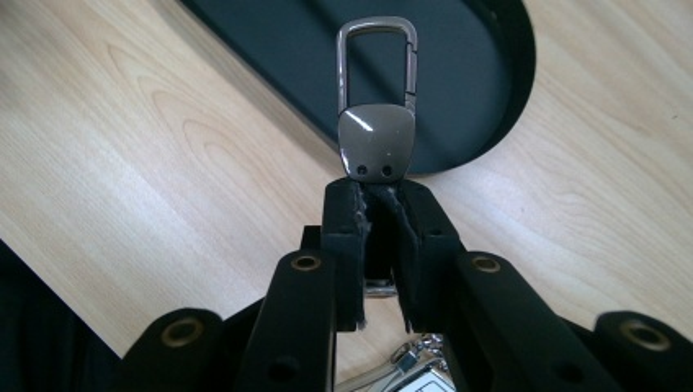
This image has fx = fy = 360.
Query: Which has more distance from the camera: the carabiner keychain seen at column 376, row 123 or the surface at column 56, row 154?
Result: the surface at column 56, row 154
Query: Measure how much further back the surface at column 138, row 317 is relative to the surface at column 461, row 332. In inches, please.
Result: 6.3 inches
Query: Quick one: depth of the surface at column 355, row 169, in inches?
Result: 3.9 inches
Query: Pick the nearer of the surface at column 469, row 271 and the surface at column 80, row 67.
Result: the surface at column 469, row 271
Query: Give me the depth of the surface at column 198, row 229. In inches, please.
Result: 9.3 inches
